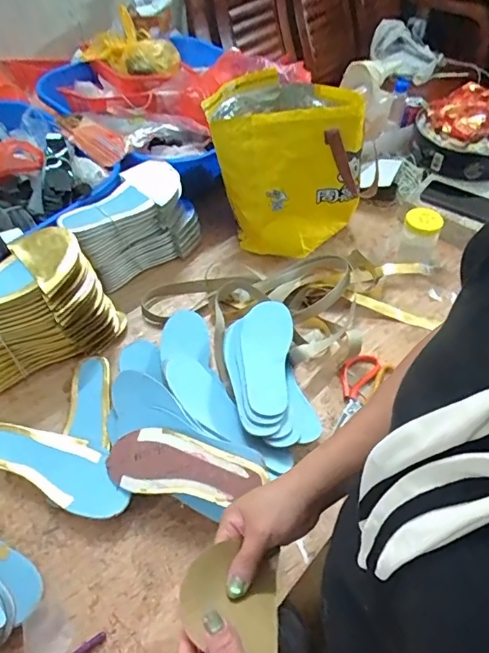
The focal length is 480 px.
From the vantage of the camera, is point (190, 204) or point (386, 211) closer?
point (190, 204)

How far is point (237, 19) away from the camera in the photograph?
1.824 metres

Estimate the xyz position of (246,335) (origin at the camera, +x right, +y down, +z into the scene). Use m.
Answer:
(0.003, 0.016, 0.829)

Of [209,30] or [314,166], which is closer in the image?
[314,166]

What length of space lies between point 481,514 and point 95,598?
576 mm

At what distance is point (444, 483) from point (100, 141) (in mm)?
998

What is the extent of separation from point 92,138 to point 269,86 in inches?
15.86

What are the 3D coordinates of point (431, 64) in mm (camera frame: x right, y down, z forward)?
(965, -1352, 2462)

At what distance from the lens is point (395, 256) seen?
1011mm

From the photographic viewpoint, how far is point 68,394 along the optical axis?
2.657 ft

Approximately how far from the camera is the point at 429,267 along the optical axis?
97.6cm

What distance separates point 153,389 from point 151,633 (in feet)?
1.025

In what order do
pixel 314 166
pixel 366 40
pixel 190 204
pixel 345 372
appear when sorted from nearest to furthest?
1. pixel 345 372
2. pixel 314 166
3. pixel 190 204
4. pixel 366 40

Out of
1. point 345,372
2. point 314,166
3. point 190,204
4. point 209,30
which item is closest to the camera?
point 345,372

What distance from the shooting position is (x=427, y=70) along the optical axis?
2437 mm

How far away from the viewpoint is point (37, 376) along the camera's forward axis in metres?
0.832

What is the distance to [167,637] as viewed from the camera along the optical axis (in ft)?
1.904

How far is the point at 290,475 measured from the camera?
0.463 m

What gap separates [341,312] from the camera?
0.924 m

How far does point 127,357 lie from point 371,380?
41.0 cm

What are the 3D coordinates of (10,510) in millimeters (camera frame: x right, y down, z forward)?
(-334, 263, 680)

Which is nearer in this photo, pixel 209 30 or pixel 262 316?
pixel 262 316

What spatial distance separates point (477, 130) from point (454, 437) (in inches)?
45.80
